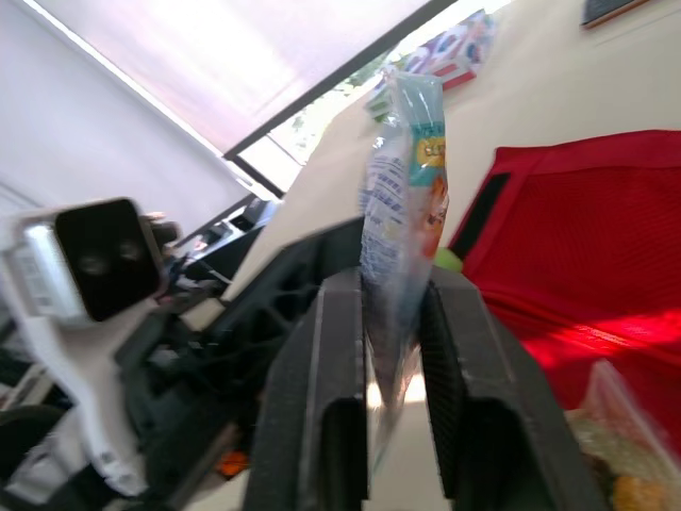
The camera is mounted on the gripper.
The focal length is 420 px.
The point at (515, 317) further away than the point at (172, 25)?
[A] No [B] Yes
[A] No
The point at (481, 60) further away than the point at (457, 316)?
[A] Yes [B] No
[A] Yes
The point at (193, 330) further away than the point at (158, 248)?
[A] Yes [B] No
[B] No
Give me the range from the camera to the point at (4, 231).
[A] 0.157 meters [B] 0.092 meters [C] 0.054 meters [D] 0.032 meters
[A] 0.157 meters
